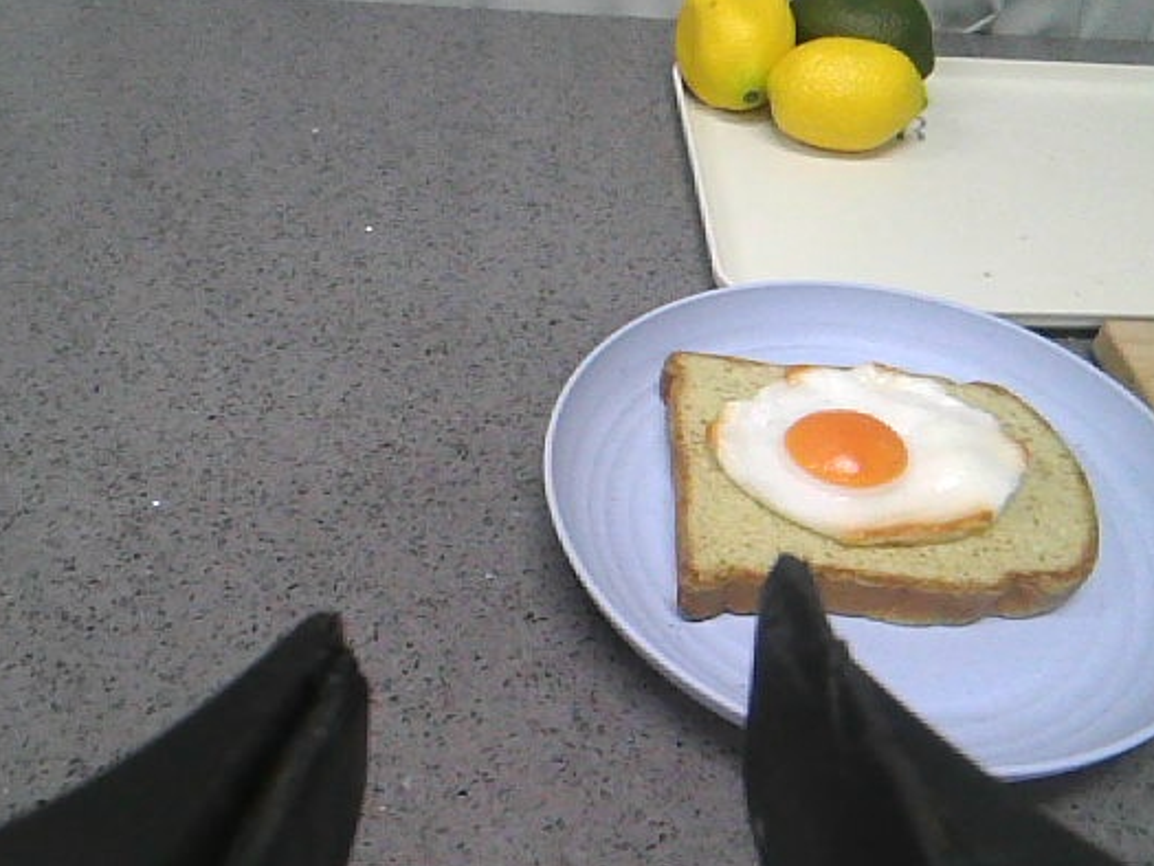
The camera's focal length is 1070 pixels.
Prompt: Any idea how wide the egg at pixel [867, 456] is? I need it in mm.
Response: 104 mm

Prompt: i need the depth for the egg at pixel [867, 456]
I need it in mm.
Response: 357 mm

Prompt: Measure the straight-line distance from the egg at pixel [867, 456] to the white tray at pixel [1051, 194]. I need it in mm.
Response: 293 mm

